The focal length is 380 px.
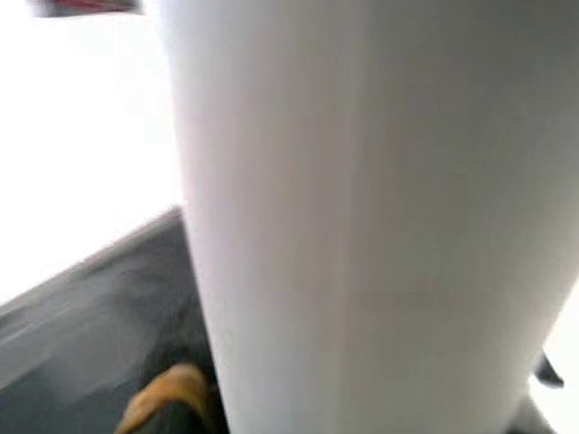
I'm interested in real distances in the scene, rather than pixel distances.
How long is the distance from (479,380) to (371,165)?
43 millimetres

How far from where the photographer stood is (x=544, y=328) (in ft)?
0.196

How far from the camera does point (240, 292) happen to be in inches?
2.35

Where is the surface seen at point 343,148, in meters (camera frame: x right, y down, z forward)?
(0.007, -0.008, 0.044)

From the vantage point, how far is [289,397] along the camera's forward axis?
6.5cm

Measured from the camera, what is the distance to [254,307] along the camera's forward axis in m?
0.059

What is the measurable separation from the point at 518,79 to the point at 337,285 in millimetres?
33

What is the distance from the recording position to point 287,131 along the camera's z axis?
0.149 feet

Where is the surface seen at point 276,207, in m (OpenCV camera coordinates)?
(-0.002, -0.001, 0.050)

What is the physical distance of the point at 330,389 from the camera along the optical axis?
62 mm

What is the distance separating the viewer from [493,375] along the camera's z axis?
0.060 m

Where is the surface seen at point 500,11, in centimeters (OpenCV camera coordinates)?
(2.1, -2.1, 3.6)

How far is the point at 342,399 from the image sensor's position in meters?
0.063

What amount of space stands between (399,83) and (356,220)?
0.017 meters

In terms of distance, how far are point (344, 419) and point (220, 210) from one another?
43 millimetres

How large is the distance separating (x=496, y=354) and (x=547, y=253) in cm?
1.9

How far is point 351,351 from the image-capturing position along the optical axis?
5.7 cm
